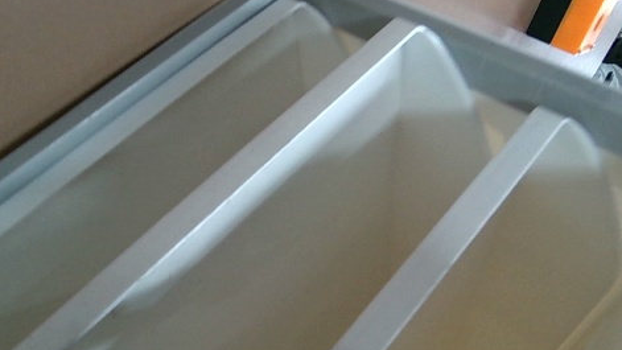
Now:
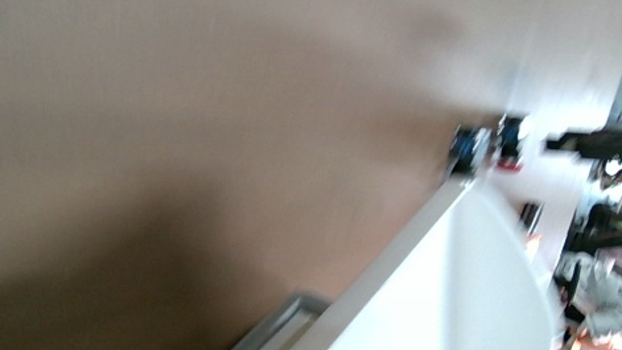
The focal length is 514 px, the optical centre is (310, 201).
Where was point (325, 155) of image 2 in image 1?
out of view
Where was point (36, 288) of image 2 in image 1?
out of view
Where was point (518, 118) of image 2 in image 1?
out of view
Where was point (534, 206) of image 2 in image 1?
out of view
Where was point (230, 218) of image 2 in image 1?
out of view
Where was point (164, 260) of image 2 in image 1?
out of view
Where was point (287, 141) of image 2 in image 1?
out of view
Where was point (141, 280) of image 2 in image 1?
out of view
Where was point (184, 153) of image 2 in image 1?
out of view
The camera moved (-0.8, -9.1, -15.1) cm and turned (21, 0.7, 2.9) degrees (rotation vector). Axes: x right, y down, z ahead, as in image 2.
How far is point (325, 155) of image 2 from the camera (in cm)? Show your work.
In image 1: out of view, so can't triangulate
Depth: about 40.3 cm
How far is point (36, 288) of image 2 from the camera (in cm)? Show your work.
In image 1: out of view, so can't triangulate
Depth: about 25.0 cm
